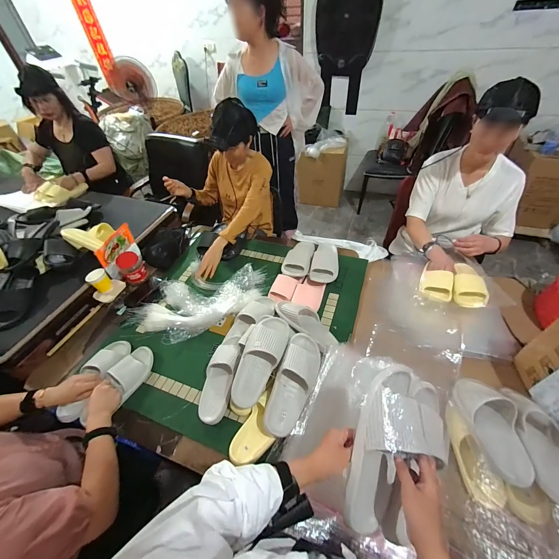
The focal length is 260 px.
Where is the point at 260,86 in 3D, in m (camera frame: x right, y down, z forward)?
(-0.101, -1.015, 1.393)

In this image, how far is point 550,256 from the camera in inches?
66.30

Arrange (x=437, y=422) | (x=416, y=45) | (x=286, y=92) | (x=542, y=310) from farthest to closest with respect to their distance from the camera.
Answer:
(x=416, y=45) > (x=286, y=92) > (x=542, y=310) > (x=437, y=422)

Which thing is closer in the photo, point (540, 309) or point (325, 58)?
point (540, 309)

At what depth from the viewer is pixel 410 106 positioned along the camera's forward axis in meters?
1.888

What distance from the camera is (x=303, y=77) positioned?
1.410 m

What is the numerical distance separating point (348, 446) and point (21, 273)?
124.7 centimetres

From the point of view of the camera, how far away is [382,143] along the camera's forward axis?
2044 mm

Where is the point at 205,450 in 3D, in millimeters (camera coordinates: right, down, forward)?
(-205, 472, 727)

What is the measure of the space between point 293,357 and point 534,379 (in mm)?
647

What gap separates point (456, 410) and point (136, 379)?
35.72 inches

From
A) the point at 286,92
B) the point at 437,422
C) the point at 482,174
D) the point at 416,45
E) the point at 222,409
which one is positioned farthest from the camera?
the point at 416,45

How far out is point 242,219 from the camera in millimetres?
1159

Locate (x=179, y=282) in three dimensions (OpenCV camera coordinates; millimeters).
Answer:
(-403, 11, 1060)

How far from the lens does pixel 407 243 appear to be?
121.3 cm

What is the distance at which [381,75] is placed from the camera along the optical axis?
1.828 metres

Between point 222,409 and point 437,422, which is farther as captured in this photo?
point 222,409

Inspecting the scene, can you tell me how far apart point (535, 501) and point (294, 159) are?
1760 millimetres

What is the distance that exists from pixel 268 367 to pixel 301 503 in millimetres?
318

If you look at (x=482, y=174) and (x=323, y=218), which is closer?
(x=482, y=174)

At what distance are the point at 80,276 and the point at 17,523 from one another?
2.681ft

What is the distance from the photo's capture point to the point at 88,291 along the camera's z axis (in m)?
1.022

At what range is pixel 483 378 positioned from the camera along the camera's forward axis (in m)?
0.776
